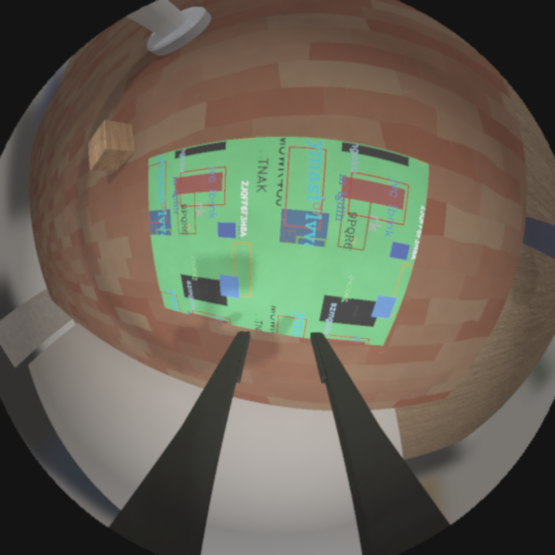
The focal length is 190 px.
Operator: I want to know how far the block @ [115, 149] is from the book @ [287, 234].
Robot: 8.3 inches
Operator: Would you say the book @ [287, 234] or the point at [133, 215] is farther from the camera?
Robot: The point at [133, 215]
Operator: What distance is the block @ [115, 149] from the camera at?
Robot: 4.4 inches
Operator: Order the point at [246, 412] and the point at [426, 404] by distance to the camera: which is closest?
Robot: The point at [246, 412]
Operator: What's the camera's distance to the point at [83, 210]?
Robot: 7.5 inches
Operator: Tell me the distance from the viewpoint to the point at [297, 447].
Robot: 13.5 inches
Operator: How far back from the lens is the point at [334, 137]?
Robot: 4.4 inches
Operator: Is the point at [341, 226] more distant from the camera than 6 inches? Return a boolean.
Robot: False
